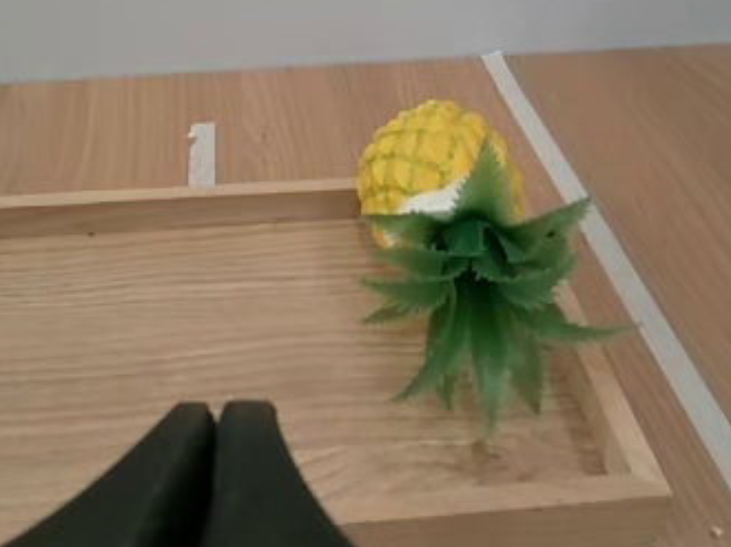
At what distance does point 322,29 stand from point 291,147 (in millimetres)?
91

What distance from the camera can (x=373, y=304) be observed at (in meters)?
0.31

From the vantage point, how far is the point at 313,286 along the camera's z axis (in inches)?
12.55

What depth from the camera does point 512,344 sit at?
25.2 centimetres

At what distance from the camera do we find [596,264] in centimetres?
34.5

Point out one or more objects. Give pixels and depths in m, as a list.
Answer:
- pineapple (419, 156): 0.288 m
- tray (114, 353): 0.290 m

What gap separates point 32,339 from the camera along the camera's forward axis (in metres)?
0.29

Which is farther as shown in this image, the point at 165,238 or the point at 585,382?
the point at 165,238

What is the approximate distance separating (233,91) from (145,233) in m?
0.14

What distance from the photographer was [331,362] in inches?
11.44

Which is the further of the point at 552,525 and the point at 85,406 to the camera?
the point at 85,406

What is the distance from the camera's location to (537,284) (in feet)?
0.83

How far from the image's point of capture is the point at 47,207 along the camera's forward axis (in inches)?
13.02

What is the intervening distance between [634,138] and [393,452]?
233 millimetres

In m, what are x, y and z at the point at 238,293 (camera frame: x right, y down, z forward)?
(-0.047, 0.007, 0.314)

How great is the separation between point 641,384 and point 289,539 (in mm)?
239

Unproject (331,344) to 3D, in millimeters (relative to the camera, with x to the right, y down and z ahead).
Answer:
(-12, 24, 297)
